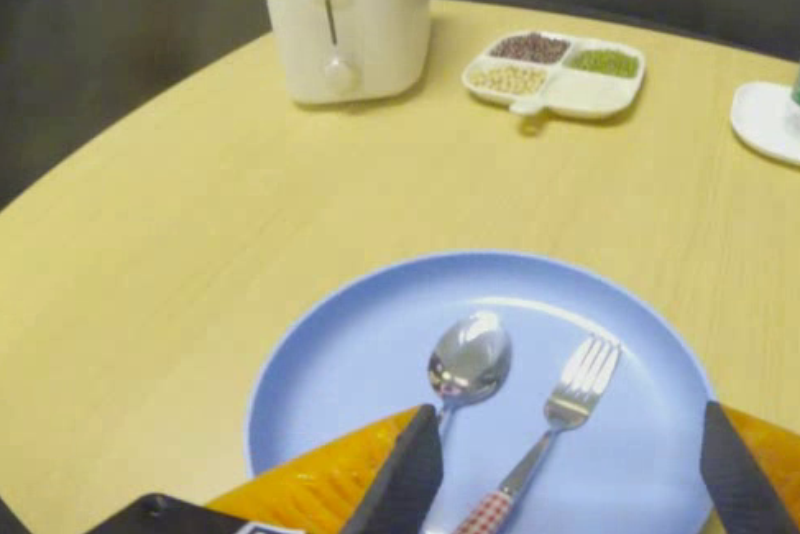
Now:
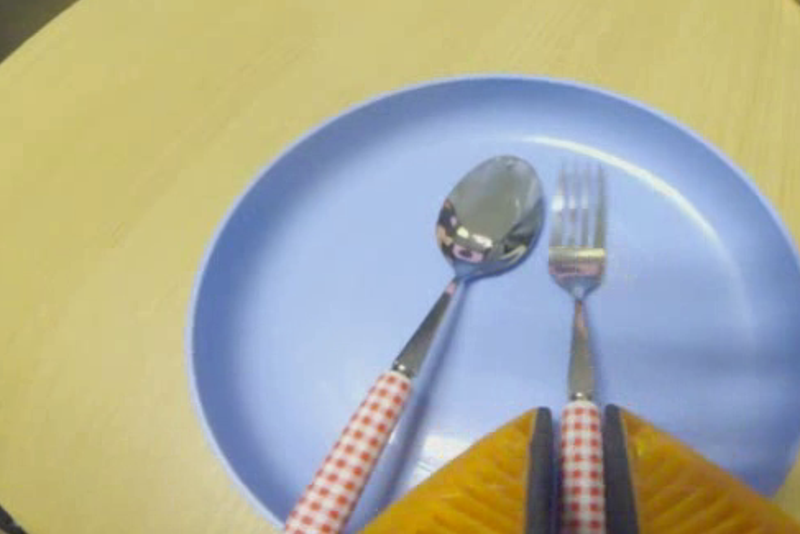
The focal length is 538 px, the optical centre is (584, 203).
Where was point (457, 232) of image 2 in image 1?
[442, 375]
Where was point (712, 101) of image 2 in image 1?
[653, 253]
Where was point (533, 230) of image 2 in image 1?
[500, 374]
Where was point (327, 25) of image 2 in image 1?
[329, 191]
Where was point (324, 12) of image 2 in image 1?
[325, 178]
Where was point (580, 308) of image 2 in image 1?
[548, 438]
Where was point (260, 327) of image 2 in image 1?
[296, 449]
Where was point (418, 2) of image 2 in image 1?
[404, 170]
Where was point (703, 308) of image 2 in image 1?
[638, 431]
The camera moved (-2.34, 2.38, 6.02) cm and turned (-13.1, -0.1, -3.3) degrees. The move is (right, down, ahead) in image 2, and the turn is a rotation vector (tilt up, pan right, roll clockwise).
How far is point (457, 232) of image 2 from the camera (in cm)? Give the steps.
Match in image 1: (442, 375)
Lens distortion: too large to triangulate
Depth ≈ 19.5 cm
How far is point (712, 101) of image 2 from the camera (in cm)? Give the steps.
Match in image 1: (653, 253)
Lens distortion: too large to triangulate
Depth ≈ 27.5 cm
